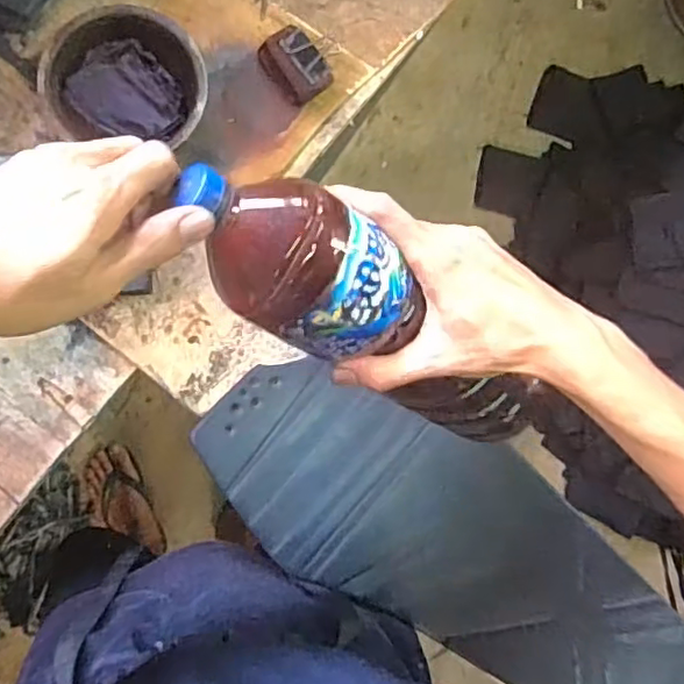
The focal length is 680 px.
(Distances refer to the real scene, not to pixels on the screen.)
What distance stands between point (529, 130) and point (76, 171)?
1.48 m

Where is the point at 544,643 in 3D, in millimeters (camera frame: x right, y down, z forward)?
(176, 267, 650)

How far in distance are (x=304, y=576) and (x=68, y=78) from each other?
0.48 metres

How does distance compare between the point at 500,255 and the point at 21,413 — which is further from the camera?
the point at 21,413

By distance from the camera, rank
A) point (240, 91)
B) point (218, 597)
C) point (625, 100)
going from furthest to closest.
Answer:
point (625, 100) > point (240, 91) > point (218, 597)

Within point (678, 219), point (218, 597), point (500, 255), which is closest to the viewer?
point (500, 255)

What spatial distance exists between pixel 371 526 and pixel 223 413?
0.546 feet

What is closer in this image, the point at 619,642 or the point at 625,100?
the point at 619,642

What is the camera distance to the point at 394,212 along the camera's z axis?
38.5 centimetres

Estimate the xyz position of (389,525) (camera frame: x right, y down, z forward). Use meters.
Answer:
(0.038, 0.161, 0.628)

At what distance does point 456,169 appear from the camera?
1.57m

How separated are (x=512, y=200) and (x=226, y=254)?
1327mm

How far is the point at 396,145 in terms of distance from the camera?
1517 millimetres

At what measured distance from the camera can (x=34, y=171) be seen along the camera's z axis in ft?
0.94

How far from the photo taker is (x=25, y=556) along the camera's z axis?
1.31m

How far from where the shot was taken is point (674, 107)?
1.58 m

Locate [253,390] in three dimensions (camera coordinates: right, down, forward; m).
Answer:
(-0.082, 0.040, 0.596)

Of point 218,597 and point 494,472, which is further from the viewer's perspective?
point 494,472

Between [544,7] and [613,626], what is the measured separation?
1.46m

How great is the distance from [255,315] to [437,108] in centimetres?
132.5

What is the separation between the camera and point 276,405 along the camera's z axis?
23.62 inches

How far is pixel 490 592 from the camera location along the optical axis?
2.105ft

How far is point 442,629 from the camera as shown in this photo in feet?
2.06
